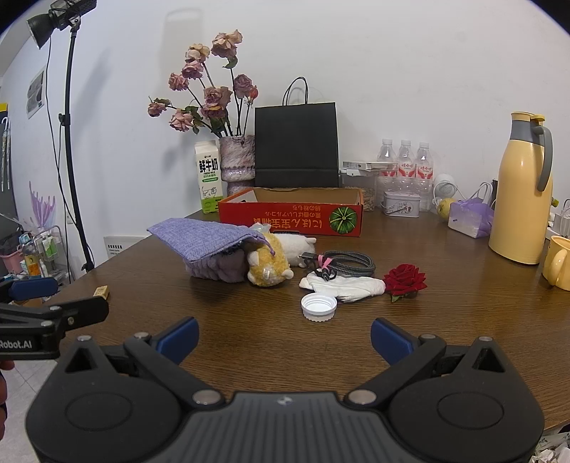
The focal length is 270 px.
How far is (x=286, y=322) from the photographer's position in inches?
11.60

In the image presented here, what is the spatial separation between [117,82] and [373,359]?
1.438 metres

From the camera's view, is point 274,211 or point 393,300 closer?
point 393,300

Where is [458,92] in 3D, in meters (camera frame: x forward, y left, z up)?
(0.612, -0.574, 0.547)

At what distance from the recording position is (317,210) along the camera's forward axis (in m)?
0.547

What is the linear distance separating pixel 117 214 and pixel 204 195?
0.692 meters

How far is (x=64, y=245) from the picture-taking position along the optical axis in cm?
134.6

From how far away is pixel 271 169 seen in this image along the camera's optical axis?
2.545 feet

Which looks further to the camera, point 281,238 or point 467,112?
point 467,112

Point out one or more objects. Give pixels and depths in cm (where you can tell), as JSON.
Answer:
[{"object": "white cap", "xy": [319, 306], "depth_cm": 29.5}, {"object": "white glove", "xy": [351, 285], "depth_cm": 33.7}, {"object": "cable", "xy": [344, 264]}]

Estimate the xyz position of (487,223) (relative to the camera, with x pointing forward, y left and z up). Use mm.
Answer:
(514, -500, 84)

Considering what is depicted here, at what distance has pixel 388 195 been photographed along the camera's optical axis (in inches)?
27.39

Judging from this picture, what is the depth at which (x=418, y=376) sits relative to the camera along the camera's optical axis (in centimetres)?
6.6

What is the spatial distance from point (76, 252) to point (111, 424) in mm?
1906

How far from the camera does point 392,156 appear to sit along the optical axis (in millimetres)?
759

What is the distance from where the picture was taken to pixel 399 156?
2.486 ft

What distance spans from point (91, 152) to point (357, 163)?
1321mm
